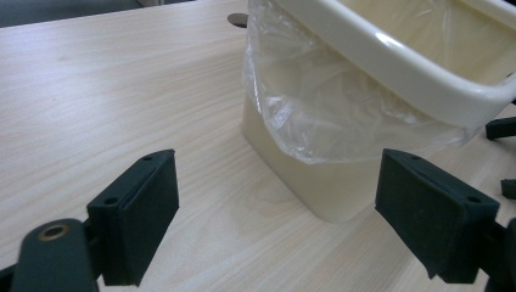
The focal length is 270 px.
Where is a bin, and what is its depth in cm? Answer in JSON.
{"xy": [375, 76], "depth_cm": 12.4}
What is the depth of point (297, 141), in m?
0.169
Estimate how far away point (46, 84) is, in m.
0.262
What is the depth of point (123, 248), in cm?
6.4
